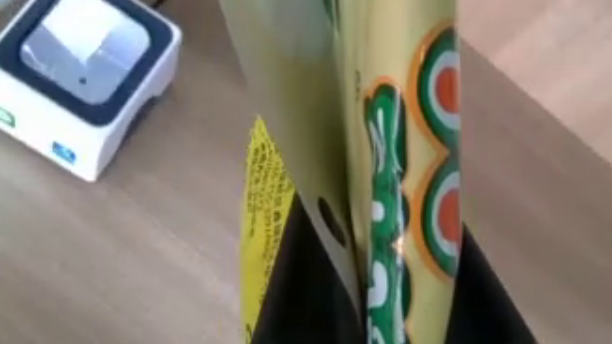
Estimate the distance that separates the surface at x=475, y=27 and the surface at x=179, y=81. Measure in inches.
11.3 inches

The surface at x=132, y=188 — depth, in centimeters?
45.4 centimeters

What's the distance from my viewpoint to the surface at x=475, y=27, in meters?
0.590 meters

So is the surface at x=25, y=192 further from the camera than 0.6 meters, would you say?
no

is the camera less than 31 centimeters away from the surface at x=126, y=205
no

